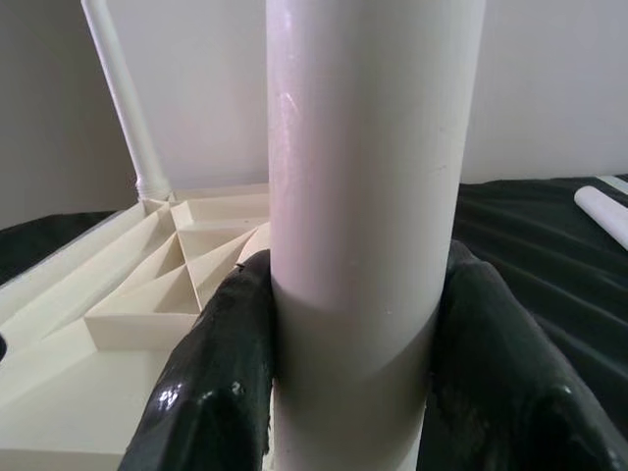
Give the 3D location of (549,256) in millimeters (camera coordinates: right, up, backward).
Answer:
(248, -29, -412)

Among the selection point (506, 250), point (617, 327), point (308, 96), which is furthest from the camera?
point (506, 250)

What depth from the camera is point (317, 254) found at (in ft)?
0.22

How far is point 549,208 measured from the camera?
0.50 metres

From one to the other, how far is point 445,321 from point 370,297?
0.02 meters

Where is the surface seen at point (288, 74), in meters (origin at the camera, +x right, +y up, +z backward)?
(-0.004, 0.024, -0.063)

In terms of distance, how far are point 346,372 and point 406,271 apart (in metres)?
0.02

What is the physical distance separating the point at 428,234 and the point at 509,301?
0.02m

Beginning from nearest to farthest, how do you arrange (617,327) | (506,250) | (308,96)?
(308,96) < (617,327) < (506,250)

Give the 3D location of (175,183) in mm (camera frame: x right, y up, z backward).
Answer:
(-219, 74, -636)

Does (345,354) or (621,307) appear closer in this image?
(345,354)

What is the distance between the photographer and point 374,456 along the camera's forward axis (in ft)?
0.26

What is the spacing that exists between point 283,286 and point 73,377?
1.078 ft

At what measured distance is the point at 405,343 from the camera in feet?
0.23

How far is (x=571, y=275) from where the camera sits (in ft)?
1.24

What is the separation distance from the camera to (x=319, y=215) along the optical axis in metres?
0.06

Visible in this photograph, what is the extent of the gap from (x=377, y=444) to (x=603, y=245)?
1.488ft

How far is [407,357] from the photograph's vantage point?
7.1 cm

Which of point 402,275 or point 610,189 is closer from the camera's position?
point 402,275

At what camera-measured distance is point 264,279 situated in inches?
3.05

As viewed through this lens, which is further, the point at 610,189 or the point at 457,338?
the point at 610,189

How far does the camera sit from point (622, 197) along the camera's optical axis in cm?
50.4

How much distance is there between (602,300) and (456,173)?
359 millimetres
